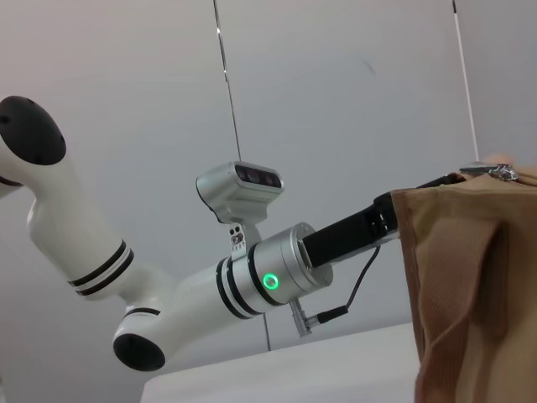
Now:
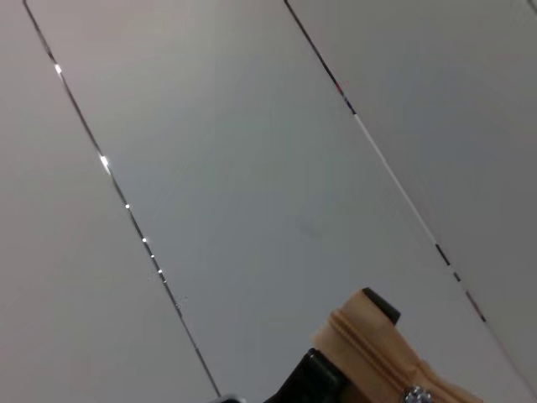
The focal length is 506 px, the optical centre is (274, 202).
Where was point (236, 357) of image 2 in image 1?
[265, 149]
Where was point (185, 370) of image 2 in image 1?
[219, 143]
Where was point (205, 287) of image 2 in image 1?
[259, 80]
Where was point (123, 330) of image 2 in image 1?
[177, 88]
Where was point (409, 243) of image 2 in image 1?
[449, 111]
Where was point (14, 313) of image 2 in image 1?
[85, 35]
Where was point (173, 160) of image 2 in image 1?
out of view
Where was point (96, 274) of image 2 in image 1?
[166, 30]
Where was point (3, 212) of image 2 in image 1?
out of view
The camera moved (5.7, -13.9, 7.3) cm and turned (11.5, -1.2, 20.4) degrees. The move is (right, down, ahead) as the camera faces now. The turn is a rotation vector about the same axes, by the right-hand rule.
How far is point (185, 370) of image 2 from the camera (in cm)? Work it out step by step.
Same point in image 1: (219, 143)
Lens distortion: small
With the camera's turn undone = (219, 143) rotated by (-11.5, 1.2, -20.4) degrees = (230, 264)
Shift in y = 264 − 370 = -106 px
Pixels from centre = 264 − 202 = 62 px
Depth = (focal length × move down − pixels from centre × move ahead) / shift = (506 × (-13.9) − 62 × 7.3) / (-106) = (-7033.4 − 452.6) / (-106) = -7486 / (-106) = 70.6 cm
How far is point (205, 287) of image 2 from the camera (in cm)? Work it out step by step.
Same point in image 1: (259, 80)
Lens distortion: small
With the camera's turn undone = (259, 80) rotated by (-11.5, 1.2, -20.4) degrees = (247, 192)
Shift in y = 192 − 287 = -95 px
Pixels from centre = 192 − 202 = -10 px
Depth = (focal length × move down − pixels from centre × move ahead) / shift = (506 × (-13.9) − (-10) × 7.3) / (-95) = (-7033.4 − (-73)) / (-95) = -6960.4 / (-95) = 73.3 cm
